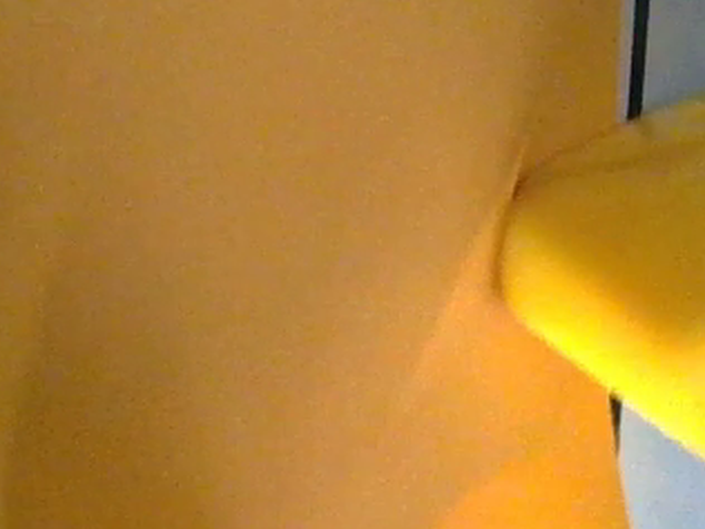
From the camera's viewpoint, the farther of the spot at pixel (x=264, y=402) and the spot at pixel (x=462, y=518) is the spot at pixel (x=462, y=518).
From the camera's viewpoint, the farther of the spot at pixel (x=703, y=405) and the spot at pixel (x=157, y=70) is the spot at pixel (x=703, y=405).
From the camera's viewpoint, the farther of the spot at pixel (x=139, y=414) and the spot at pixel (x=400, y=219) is the spot at pixel (x=400, y=219).
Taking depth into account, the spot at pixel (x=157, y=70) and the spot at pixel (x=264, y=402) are 0.03 m apart.
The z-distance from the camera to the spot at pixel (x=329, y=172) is 0.09 m.
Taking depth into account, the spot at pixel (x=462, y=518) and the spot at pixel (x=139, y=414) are 0.06 m apart.
